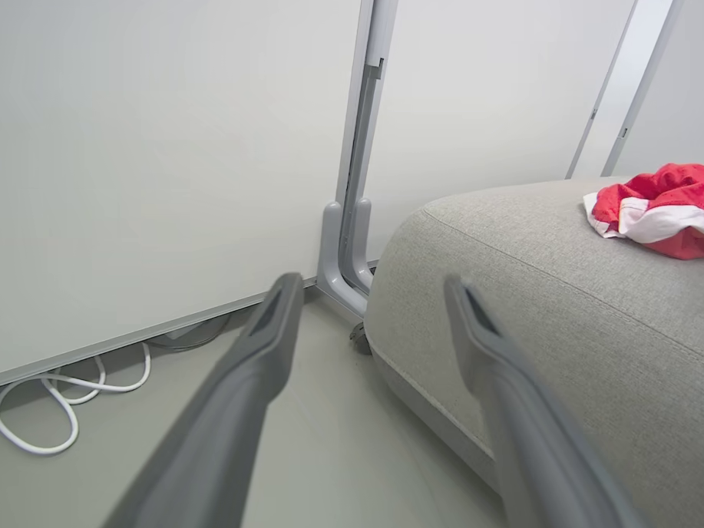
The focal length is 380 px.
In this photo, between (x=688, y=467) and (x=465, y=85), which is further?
(x=465, y=85)

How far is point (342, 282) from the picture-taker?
30.76 inches

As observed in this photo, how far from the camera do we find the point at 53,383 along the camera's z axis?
1.887 ft

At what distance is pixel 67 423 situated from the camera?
52.7cm

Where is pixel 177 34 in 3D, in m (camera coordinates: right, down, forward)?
(-0.203, -0.269, 0.444)

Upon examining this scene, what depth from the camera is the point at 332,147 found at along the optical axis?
65.9cm

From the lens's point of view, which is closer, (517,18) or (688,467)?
(688,467)

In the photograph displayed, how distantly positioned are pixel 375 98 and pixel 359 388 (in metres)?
0.51

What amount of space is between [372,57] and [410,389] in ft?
1.76

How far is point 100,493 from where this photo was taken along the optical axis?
0.46m

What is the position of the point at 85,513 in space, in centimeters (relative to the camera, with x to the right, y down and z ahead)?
(-29.8, 28.1, 43.4)

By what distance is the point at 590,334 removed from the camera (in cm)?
31.3

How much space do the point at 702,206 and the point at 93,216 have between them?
0.69m

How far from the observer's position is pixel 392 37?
62.8 centimetres

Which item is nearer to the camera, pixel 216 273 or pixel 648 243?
pixel 648 243

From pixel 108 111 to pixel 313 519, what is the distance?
1.741 feet

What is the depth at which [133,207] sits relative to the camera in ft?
1.65

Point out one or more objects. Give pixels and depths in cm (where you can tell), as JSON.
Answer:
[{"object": "seat", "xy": [586, 337], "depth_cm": 31.5}, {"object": "looped white cable", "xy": [50, 423]}, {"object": "grey post", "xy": [348, 252], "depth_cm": 80.6}]
